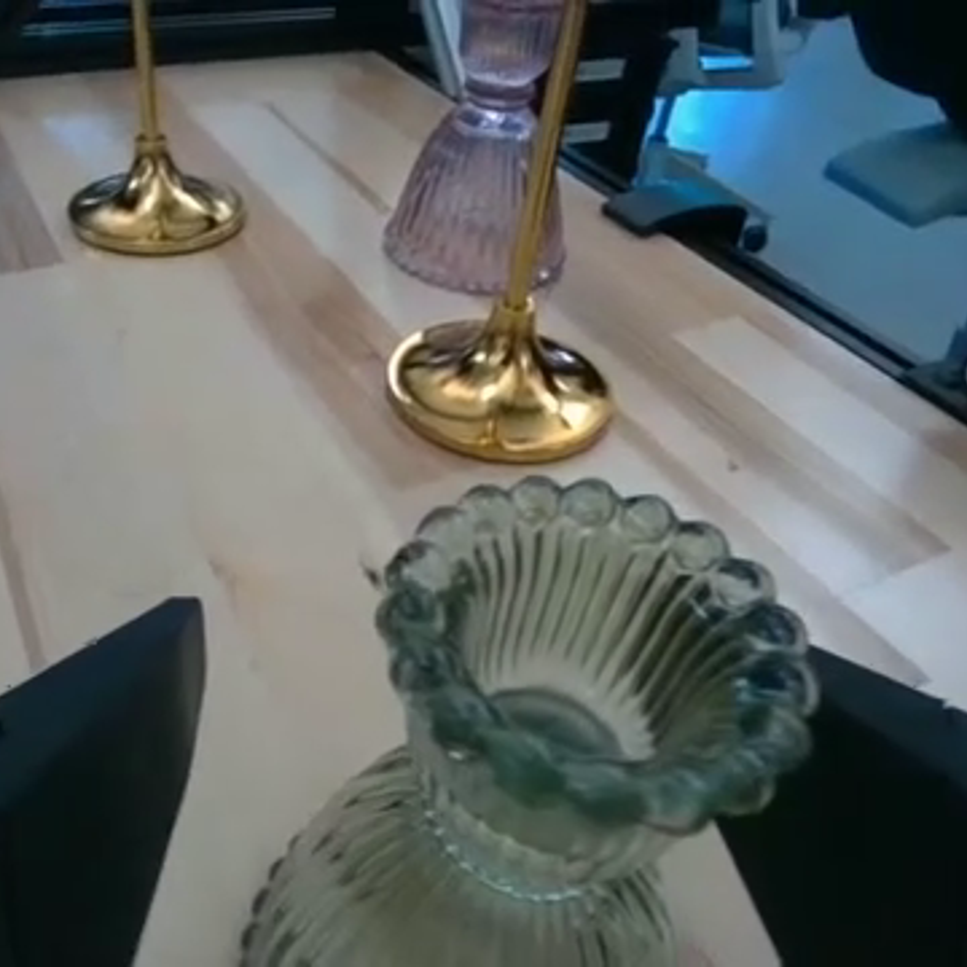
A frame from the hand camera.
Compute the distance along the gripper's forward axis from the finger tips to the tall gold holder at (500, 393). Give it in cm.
15 cm
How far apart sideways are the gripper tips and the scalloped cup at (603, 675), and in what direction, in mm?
Right 17 mm
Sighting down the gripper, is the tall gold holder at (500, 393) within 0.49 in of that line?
No
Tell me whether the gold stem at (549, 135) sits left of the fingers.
No
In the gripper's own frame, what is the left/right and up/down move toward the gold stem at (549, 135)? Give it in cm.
Right 4 cm; up 6 cm
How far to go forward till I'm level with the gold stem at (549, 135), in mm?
135 mm
